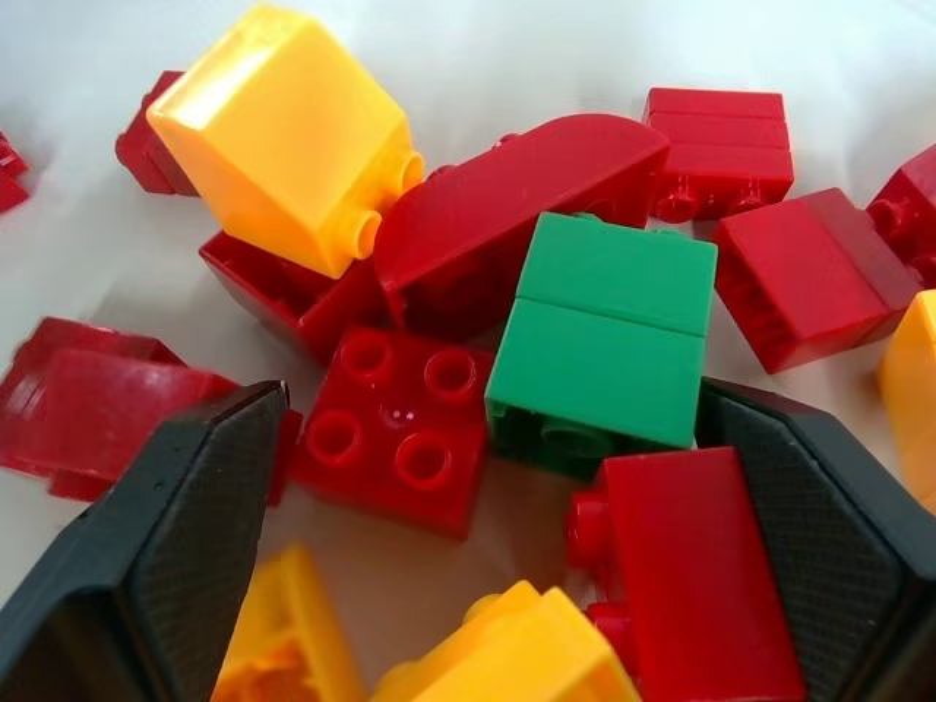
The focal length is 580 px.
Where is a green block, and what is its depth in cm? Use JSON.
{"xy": [651, 278], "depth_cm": 9.5}
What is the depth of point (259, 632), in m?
0.084
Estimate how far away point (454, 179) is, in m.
0.109
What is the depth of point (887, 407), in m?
0.111
